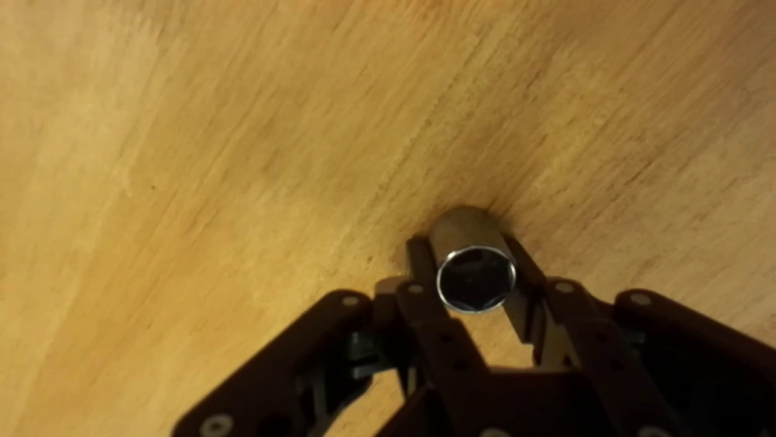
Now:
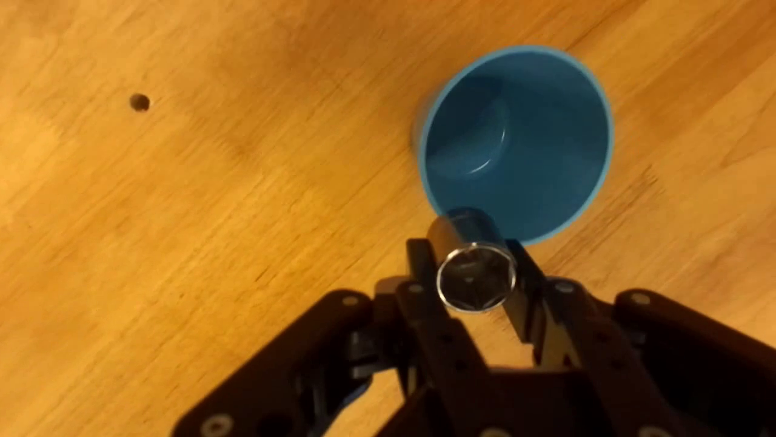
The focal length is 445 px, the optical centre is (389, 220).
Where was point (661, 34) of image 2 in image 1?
out of view
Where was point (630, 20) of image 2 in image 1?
out of view
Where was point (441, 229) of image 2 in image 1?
moved
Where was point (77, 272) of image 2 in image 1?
[226, 243]
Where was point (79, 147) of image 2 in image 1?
[188, 49]
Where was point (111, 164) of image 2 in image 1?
[238, 68]
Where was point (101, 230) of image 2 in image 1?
[244, 176]
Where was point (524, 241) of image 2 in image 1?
moved
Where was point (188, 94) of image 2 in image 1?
out of view
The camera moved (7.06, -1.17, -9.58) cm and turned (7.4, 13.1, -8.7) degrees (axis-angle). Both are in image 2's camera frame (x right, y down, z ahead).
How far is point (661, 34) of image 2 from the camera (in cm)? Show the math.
Same point in image 1: out of view, so can't triangulate
Depth ≈ 24.4 cm
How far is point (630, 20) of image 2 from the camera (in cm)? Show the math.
Same point in image 1: out of view, so can't triangulate
Depth ≈ 24.0 cm
